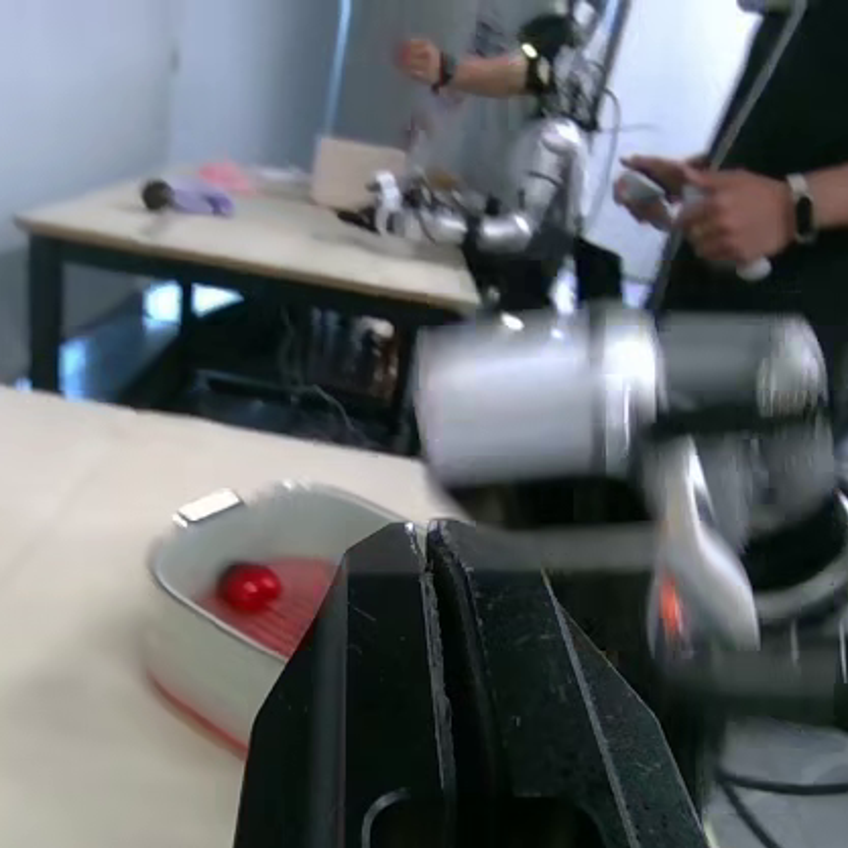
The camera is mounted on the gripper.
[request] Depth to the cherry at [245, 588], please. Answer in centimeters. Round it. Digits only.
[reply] 42
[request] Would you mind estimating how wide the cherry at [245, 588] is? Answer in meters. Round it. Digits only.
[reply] 0.03
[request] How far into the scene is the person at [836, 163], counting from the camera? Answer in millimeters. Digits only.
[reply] 908
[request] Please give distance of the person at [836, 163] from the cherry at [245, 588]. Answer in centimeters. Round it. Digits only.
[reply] 89
